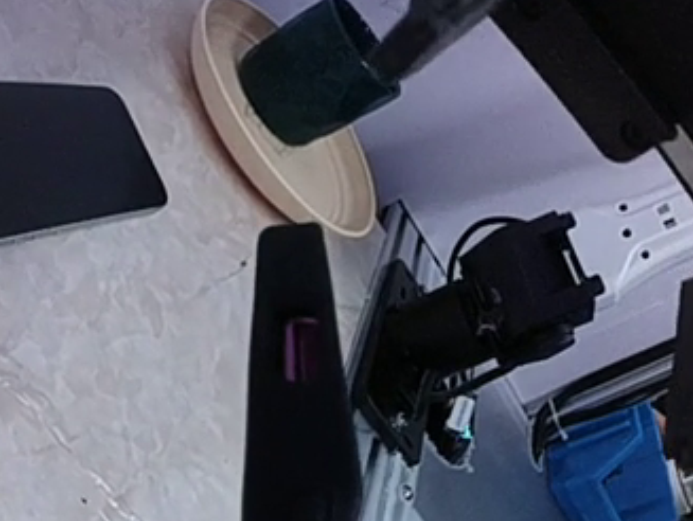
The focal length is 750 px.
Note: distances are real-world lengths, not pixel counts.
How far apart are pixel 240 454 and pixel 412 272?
1.192ft

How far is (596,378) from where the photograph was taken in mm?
776

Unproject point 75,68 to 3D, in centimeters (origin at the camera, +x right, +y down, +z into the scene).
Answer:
(-13.6, -10.0, 35.7)

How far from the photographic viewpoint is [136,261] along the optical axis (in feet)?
1.088

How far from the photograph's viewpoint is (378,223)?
65.0 centimetres

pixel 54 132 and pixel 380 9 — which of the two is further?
pixel 380 9

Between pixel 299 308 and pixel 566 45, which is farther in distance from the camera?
pixel 566 45

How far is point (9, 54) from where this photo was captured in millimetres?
314

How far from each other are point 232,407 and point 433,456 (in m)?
0.220

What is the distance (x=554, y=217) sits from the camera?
1.647 ft

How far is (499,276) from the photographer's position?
49.9 cm

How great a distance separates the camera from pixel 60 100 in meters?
0.319

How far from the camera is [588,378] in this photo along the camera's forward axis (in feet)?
2.561

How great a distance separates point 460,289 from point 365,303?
0.242 feet

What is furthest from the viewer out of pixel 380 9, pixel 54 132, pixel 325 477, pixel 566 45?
pixel 380 9

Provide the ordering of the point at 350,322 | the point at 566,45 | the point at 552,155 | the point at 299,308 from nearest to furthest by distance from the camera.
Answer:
the point at 299,308
the point at 566,45
the point at 350,322
the point at 552,155

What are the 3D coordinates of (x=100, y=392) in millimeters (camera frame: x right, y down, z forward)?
(-94, 50, 274)

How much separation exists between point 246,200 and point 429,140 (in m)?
0.298

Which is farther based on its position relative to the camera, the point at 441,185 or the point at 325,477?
the point at 441,185

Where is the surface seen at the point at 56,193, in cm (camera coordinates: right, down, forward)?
(-11.8, -2.9, 29.1)

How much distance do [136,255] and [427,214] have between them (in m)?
0.445

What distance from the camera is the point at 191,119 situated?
1.441ft

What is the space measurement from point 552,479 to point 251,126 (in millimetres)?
492
